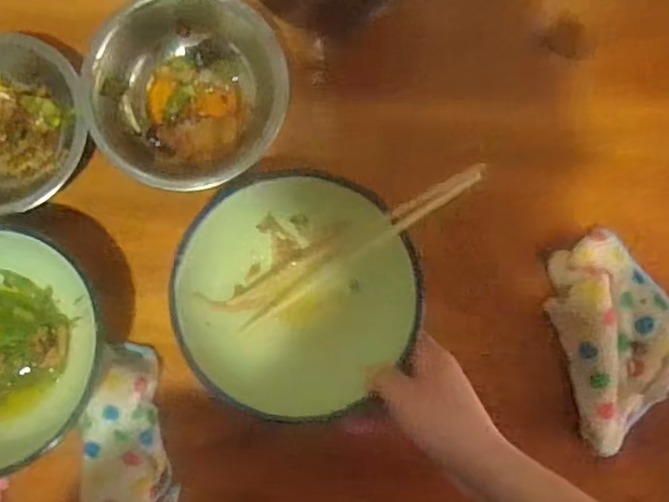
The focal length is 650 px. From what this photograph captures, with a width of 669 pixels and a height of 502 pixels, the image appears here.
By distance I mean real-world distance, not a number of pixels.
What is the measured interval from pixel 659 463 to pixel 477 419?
207 mm

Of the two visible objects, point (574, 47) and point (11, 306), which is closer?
point (11, 306)

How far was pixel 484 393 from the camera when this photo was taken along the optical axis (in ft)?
1.86

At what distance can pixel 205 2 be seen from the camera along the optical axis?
0.48m

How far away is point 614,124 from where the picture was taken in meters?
0.55

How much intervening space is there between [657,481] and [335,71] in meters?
0.42

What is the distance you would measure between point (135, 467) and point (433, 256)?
296mm

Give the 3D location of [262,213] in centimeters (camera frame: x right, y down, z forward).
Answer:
(-5.6, -2.9, 50.4)

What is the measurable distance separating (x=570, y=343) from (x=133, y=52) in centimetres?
40.6

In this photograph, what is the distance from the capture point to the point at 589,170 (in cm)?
55.2

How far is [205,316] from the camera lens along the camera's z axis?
1.622 feet

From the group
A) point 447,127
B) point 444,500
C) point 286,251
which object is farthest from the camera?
point 447,127

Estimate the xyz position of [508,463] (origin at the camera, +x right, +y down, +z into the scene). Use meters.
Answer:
(0.102, 0.124, 0.396)

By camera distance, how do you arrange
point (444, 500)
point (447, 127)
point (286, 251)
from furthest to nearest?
point (447, 127)
point (286, 251)
point (444, 500)

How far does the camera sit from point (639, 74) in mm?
549

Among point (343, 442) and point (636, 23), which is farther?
point (636, 23)

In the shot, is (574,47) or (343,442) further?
(574,47)

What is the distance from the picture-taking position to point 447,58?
1.842 ft

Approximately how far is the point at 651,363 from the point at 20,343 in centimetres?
48.2

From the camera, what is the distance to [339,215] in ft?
1.64

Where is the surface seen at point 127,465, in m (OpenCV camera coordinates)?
(-0.155, 0.161, 0.481)

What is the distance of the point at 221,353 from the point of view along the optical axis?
49.8 cm

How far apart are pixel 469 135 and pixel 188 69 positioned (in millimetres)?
246
